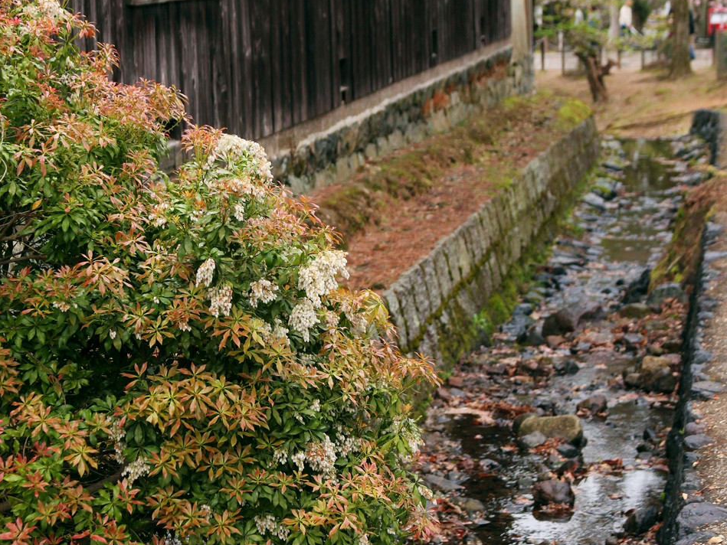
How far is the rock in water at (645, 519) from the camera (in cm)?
721.7
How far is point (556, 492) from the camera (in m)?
7.840
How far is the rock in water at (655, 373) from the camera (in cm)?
998.4
